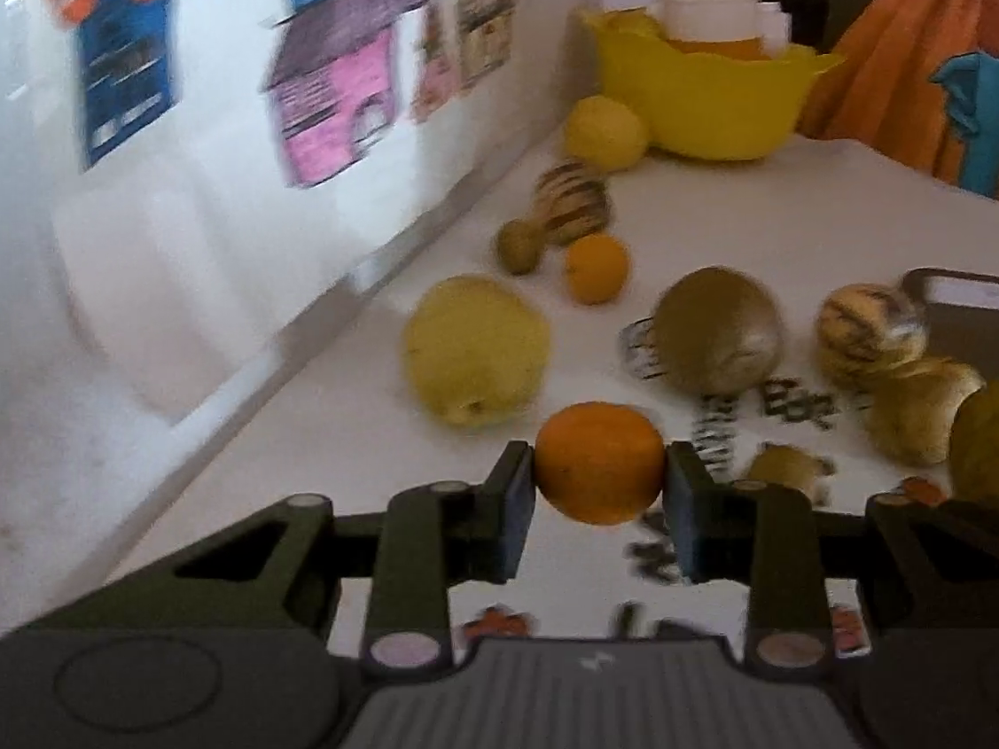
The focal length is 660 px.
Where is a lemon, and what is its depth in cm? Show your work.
Location: (604, 131)
Endpoints: (568, 117), (644, 152)
Size in pixels = √((644 - 568)² + (152 - 117)²) = 84 px
Real size ≈ 6.1 cm
Distance = focal length × real size / size in pixels = 660 × 6.1 / 84 = 47.9 cm
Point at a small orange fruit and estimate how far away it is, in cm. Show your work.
Location: (599, 459)
Endpoints: (599, 402), (599, 525)
Size in pixels = 525 - 402 = 123 px
Real size ≈ 2.9 cm
Distance = focal length × real size / size in pixels = 660 × 2.9 / 123 = 15.6 cm
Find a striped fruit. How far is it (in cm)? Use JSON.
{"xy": [570, 195], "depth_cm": 35.6}
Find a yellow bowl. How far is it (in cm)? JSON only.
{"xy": [707, 107], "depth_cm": 47.0}
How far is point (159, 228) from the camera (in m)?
0.16
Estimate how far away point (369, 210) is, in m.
0.27
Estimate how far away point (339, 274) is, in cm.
25.0
